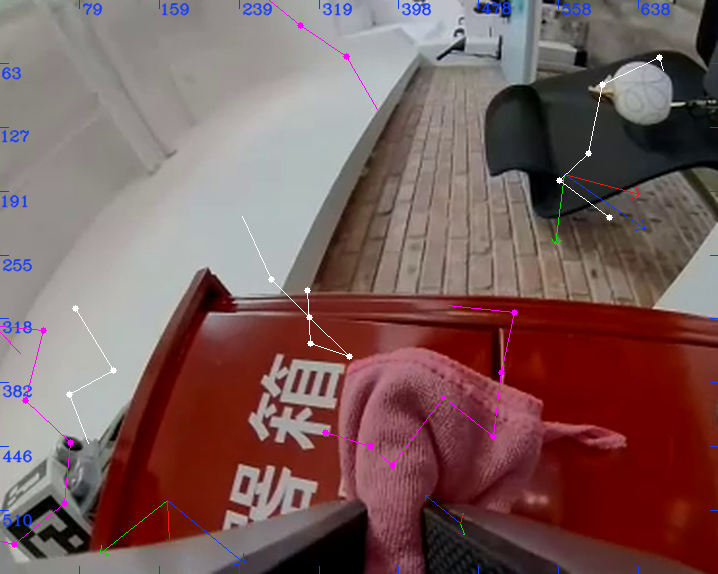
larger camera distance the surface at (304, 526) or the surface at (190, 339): The surface at (190, 339)
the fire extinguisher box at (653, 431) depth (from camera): 0.08 m
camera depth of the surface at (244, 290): 0.65 m
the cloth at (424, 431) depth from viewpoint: 0.09 m
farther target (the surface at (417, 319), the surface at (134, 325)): The surface at (134, 325)
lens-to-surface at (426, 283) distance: 0.72 m
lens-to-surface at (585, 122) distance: 0.64 m
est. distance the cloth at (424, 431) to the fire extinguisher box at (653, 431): 0.11 m
